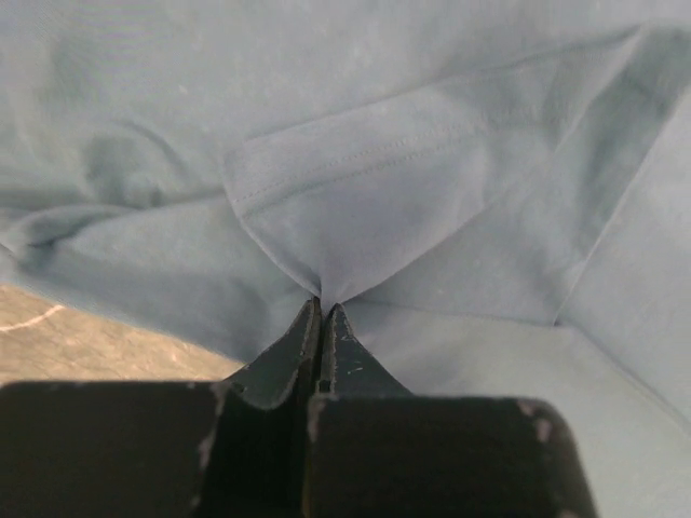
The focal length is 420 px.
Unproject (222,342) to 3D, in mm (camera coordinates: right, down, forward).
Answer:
(-54, 36, 187)

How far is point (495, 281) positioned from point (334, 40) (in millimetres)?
125

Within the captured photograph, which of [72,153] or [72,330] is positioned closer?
[72,153]

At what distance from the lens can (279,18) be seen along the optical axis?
0.534 feet

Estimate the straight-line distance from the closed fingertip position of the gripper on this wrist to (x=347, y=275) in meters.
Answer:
0.033

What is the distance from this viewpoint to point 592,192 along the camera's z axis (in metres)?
0.187

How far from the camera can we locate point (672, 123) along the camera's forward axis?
0.181m

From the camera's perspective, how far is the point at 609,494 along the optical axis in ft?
0.768

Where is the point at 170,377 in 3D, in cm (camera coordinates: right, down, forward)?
(-8.3, 5.5, 20.2)

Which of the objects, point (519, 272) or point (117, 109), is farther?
point (519, 272)

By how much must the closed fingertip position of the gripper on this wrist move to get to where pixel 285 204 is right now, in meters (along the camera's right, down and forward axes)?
(-0.018, -0.041, 0.025)

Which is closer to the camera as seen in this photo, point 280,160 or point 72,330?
point 280,160

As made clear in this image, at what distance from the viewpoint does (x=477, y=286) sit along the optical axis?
19.6 centimetres

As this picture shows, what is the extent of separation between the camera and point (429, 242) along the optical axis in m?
0.182

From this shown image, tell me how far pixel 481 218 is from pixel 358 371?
0.123 metres

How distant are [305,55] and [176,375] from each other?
0.155 m

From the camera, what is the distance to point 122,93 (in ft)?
0.545

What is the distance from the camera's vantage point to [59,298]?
0.563 ft

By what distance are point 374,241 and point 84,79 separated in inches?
5.15

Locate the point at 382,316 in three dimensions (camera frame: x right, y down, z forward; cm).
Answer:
(1.8, 2.5, 19.4)

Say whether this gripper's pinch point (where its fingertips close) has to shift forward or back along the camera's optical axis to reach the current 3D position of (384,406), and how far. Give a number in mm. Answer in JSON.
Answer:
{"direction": "back", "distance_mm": 116}

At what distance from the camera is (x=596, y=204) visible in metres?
0.189

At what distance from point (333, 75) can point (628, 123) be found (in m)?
0.129

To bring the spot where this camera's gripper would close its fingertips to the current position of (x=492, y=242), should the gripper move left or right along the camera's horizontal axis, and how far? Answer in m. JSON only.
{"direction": "right", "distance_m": 0.073}
